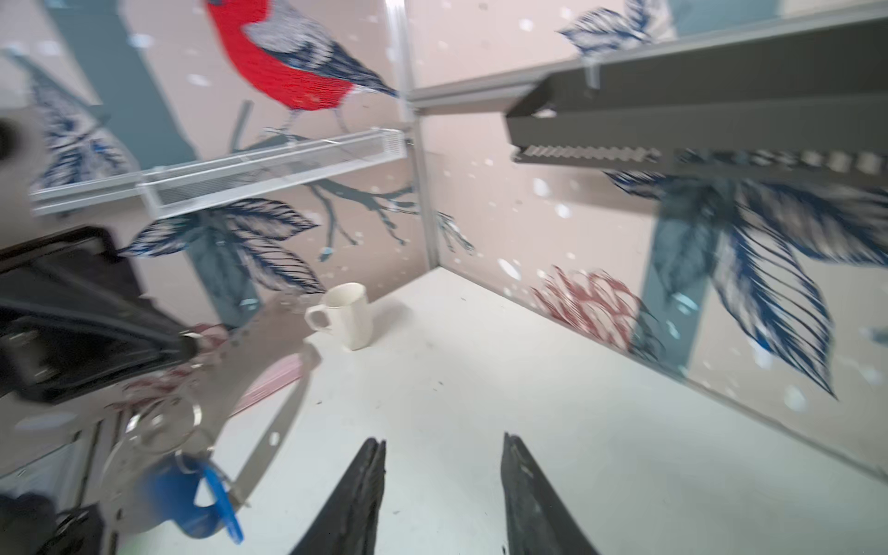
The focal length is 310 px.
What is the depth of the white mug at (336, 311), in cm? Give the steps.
Real span ≈ 10.8 cm
Endpoints: (332, 288), (343, 344)
Apparent span = √((343 - 332)² + (344 - 288)²) = 57 px
Depth = focal length · real span / apparent span = 310 · 10.8 / 57 = 58.7 cm
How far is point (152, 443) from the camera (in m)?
0.142
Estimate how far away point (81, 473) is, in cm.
48.5
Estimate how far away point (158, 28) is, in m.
0.492
